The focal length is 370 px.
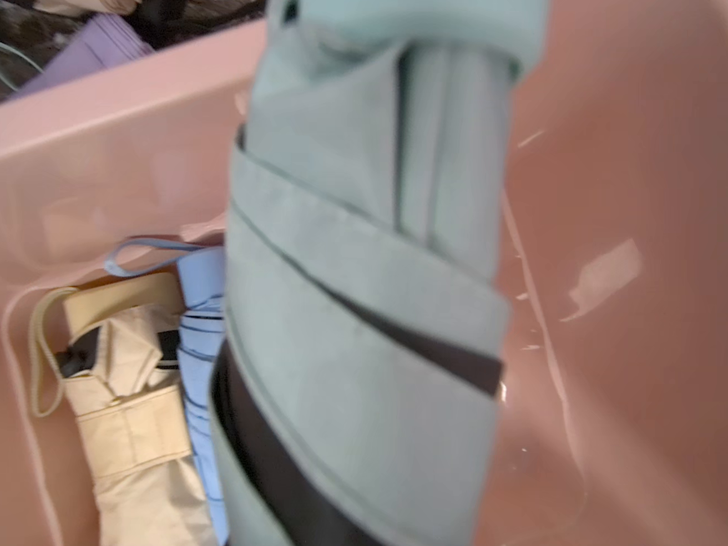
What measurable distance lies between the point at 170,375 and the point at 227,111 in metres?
0.116

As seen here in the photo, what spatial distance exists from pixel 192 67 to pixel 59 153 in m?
0.046

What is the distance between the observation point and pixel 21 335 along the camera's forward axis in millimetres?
168

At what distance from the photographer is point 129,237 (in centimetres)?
16.2

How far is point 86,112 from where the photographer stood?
0.310 feet

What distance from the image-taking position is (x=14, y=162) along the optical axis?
0.314 feet

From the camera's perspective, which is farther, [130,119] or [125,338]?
[125,338]

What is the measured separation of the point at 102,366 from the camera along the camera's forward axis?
0.158 meters

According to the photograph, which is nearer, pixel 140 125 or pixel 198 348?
pixel 140 125

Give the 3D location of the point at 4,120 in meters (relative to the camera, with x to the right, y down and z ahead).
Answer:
(-0.101, -0.040, 0.093)

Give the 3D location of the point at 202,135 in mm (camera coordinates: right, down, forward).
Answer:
(-52, -41, 115)

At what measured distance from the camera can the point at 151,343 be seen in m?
0.162

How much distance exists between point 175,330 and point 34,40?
20.2cm

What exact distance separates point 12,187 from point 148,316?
0.075m

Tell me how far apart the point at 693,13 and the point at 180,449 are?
0.758 feet

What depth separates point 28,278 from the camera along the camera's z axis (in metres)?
0.154

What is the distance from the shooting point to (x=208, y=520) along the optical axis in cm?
14.5

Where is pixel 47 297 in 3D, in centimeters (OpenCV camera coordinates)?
(-15.2, 1.1, 16.2)

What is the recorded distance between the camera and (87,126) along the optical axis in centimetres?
9.5

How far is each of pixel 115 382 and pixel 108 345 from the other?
0.053ft
